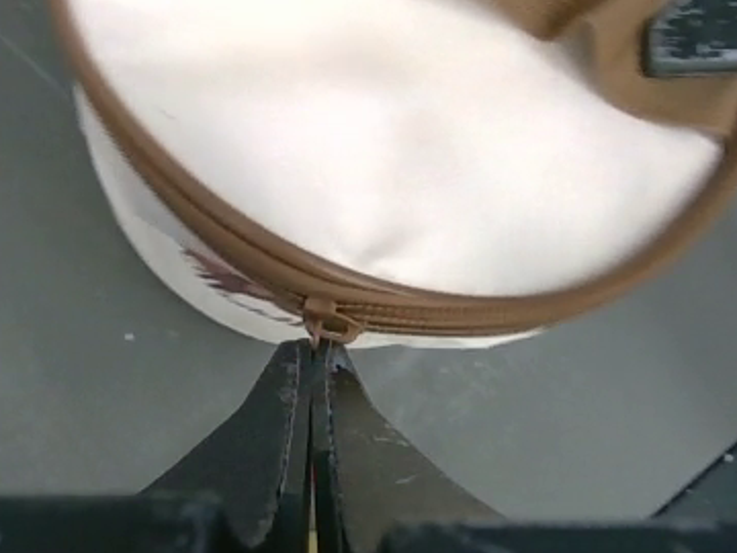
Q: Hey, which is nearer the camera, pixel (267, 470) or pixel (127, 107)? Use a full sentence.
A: Looking at pixel (267, 470) and pixel (127, 107), what sits nearer the lens is pixel (267, 470).
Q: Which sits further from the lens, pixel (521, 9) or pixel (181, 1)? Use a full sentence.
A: In terms of distance to the camera, between pixel (181, 1) and pixel (521, 9) the larger belongs to pixel (521, 9).
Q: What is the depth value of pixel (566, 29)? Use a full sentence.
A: The camera's distance to pixel (566, 29) comes out to 16.9 cm.
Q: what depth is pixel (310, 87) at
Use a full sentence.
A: The camera is separated from pixel (310, 87) by 14.7 cm.
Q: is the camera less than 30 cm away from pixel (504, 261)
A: Yes
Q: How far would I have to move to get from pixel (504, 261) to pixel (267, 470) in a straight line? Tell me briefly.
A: Straight-line distance, pixel (504, 261) to pixel (267, 470): 8.4 cm.
